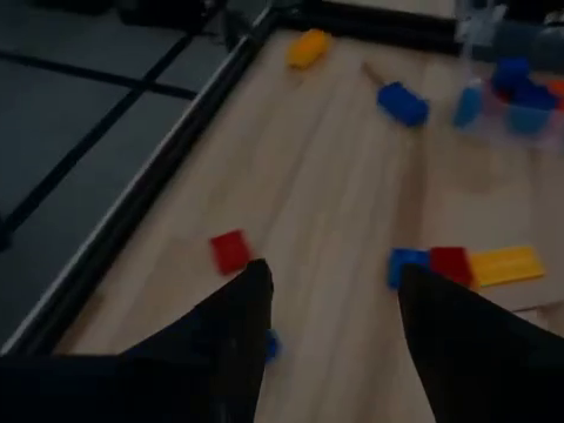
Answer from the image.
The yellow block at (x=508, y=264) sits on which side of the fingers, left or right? right
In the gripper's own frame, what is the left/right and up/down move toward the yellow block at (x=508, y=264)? right: 17.0 centimetres; down: 10.2 centimetres
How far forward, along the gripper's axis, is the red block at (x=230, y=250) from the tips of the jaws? approx. 21.8 centimetres
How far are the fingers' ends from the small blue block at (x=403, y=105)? approx. 41.3 centimetres
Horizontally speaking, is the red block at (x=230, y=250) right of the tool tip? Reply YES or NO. NO
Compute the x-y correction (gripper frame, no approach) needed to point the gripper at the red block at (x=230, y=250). left: 7.9 centimetres; down: 9.4 centimetres
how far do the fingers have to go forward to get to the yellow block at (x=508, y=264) approx. 20.7 centimetres
